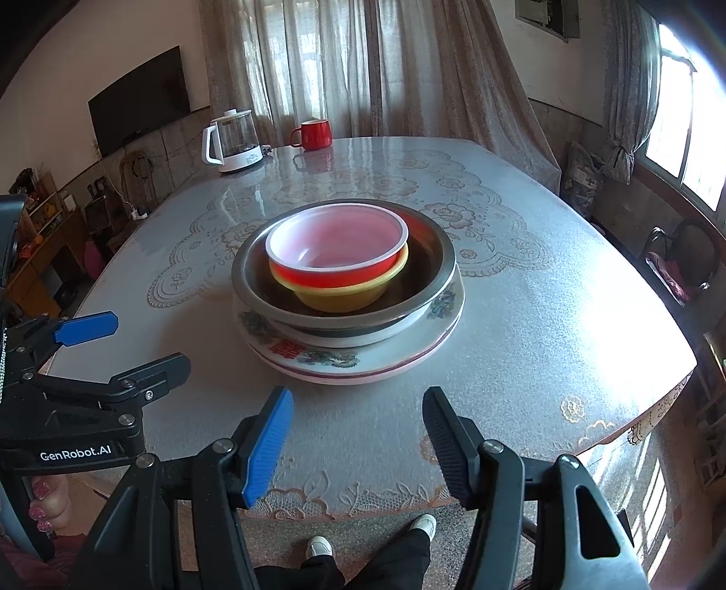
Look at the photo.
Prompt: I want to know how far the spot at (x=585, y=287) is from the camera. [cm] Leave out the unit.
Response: 27.0

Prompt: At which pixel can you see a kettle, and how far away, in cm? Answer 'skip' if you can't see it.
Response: (x=233, y=142), 58.7 centimetres

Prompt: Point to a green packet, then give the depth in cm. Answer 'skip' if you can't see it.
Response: skip

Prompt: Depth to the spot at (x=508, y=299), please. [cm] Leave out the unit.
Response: 26.3

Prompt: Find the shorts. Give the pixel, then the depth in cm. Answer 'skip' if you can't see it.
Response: skip

